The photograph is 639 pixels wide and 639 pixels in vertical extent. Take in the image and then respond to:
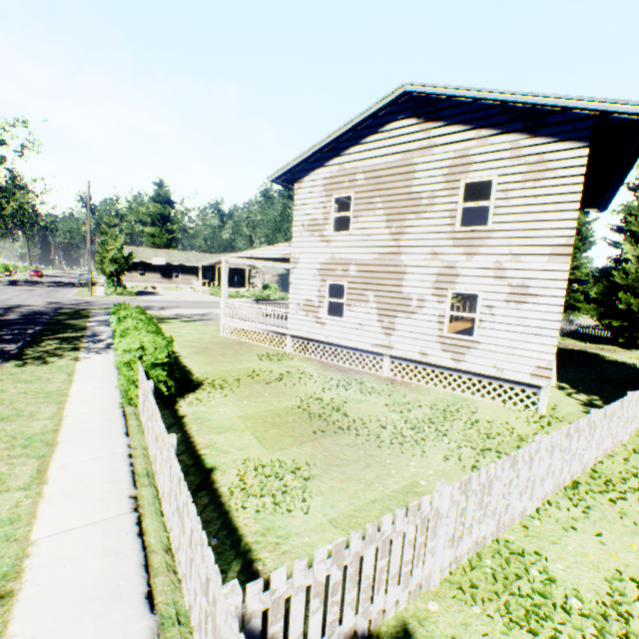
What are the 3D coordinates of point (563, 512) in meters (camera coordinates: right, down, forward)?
(4.02, 3.18, 5.26)

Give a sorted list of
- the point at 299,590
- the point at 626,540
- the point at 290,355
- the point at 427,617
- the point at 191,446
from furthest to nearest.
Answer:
the point at 290,355, the point at 191,446, the point at 626,540, the point at 427,617, the point at 299,590

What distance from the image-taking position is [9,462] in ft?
17.8

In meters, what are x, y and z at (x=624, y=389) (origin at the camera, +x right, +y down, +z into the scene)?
(12.08, 2.79, 12.65)

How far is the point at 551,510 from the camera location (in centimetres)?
529

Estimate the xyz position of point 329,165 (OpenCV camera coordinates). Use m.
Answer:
(0.43, -6.37, 13.19)

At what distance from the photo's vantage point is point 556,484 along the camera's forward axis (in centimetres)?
567

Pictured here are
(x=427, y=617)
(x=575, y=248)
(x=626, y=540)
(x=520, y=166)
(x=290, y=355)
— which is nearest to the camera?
(x=427, y=617)

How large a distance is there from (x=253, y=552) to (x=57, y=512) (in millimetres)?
2815

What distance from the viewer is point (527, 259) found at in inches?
369

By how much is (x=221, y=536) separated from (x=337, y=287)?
14.5 meters

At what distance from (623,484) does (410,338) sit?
21.3ft

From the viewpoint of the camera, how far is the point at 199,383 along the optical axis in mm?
10055

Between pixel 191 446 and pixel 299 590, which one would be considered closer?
pixel 299 590

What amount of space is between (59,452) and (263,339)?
39.6ft

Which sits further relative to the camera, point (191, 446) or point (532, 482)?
point (191, 446)

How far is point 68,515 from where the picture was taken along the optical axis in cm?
439

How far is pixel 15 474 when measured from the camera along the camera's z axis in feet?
16.9

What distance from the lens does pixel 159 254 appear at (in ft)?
172

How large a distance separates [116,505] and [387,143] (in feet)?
41.8

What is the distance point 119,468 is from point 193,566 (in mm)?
3274

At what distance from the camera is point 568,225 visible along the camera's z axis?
877 cm

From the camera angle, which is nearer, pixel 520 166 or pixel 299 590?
pixel 299 590
